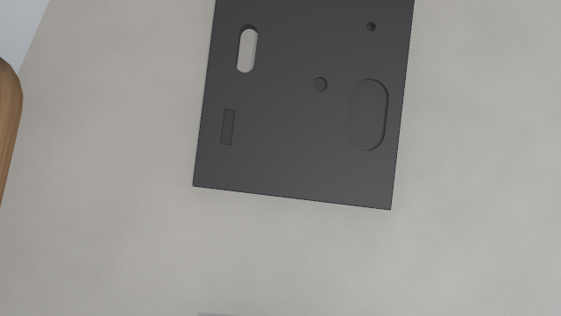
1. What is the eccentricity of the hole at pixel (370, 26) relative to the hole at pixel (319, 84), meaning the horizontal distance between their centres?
about 3 centimeters
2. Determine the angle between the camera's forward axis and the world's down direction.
about 2°
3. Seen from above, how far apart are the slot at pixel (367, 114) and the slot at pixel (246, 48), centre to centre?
about 6 centimeters
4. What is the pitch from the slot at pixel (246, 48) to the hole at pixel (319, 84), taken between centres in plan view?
about 4 centimeters
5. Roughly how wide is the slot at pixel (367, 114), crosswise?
about 2 centimeters
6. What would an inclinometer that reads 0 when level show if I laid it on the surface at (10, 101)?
about 90°
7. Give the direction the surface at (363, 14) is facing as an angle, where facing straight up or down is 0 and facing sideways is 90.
about 0°
